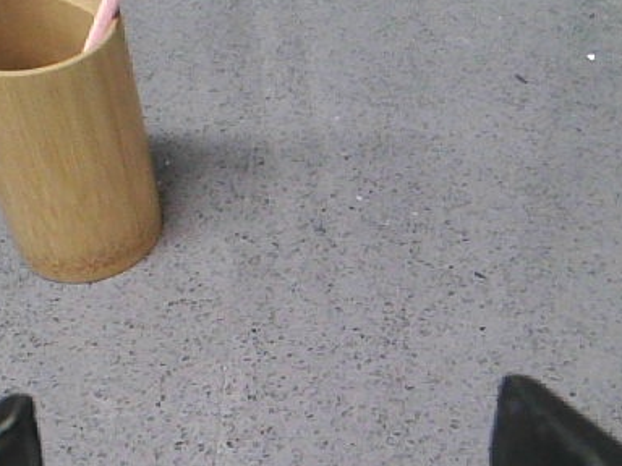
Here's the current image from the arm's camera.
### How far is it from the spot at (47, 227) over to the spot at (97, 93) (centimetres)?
about 7.7cm

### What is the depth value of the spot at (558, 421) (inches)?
about 3.9in

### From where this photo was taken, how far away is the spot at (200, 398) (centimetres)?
about 35.4cm

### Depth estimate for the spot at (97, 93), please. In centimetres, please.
about 32.9cm

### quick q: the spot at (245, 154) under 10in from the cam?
no

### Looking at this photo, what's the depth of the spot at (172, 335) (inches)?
about 14.9in

